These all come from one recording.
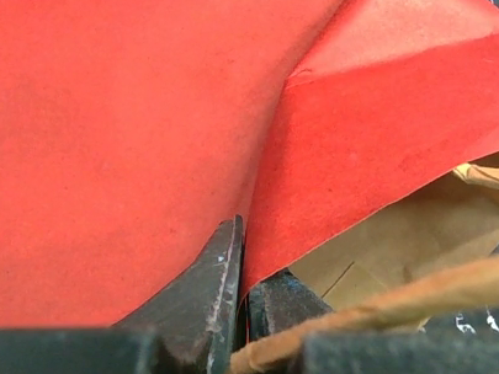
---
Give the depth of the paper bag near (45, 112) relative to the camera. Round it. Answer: 7 in.
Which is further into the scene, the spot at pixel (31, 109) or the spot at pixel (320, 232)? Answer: The spot at pixel (31, 109).
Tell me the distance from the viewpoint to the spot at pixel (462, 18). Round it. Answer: 6 in.
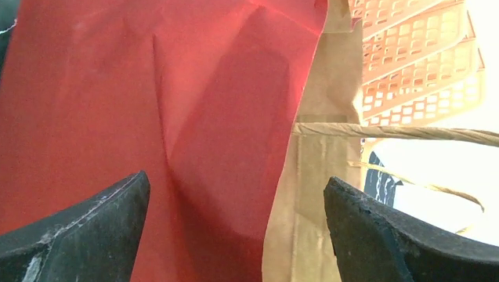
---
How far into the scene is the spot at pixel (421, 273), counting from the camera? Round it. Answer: 3 in.
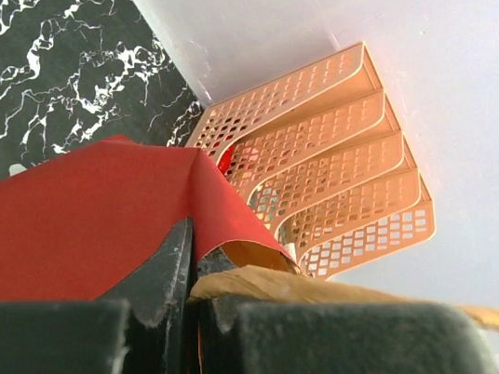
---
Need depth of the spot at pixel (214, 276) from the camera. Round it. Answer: 4 in.
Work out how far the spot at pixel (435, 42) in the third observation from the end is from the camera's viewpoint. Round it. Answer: 6 in.
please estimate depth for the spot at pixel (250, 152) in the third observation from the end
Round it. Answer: 7 in.
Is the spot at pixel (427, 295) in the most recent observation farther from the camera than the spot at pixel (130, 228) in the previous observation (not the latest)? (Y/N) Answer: Y.
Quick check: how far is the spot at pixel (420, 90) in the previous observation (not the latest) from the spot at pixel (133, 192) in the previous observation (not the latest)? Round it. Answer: 22 in.
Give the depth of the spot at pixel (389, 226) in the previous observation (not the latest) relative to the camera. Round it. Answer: 3 in.
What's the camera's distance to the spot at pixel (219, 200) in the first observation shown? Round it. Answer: 7 in.
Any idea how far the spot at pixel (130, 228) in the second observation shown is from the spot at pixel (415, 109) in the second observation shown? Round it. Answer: 25 in.
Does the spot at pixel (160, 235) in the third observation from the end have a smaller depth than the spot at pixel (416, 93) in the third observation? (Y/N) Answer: Y.
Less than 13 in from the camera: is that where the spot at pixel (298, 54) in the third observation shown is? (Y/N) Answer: N.
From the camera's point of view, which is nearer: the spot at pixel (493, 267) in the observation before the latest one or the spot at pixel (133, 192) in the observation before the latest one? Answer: The spot at pixel (493, 267) in the observation before the latest one.
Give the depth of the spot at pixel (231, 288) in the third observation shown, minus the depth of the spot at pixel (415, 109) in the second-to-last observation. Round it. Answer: -22 in.
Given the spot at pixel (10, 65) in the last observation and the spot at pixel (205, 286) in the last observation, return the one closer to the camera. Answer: The spot at pixel (205, 286) in the last observation.
